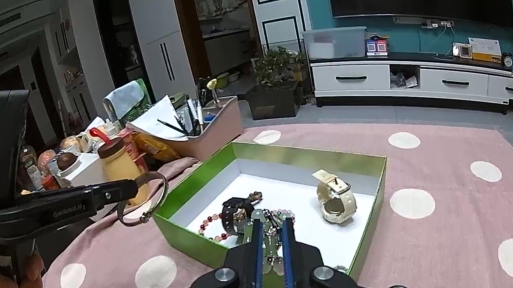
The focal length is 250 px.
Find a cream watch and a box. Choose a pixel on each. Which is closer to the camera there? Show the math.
Cream watch: at (336, 211), depth ≈ 32.3 cm
Box: at (327, 43), depth ≈ 163.6 cm
Depths: 32.3 < 163.6
Answer: cream watch
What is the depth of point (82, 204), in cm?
13.4
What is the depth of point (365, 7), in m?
1.581
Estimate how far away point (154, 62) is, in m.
2.680
